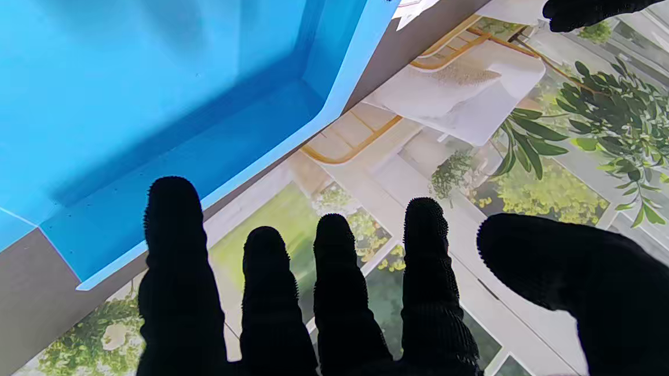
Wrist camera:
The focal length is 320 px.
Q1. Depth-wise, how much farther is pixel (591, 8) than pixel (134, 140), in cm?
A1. The camera's distance to pixel (591, 8) is greater than its distance to pixel (134, 140) by 5.0 cm.

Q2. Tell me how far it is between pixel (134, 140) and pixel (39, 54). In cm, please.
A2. The real-world distance between pixel (134, 140) and pixel (39, 54) is approximately 8.3 cm.

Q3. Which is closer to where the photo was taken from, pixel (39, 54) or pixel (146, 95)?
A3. Looking at pixel (39, 54) and pixel (146, 95), what sits nearer the lens is pixel (39, 54).

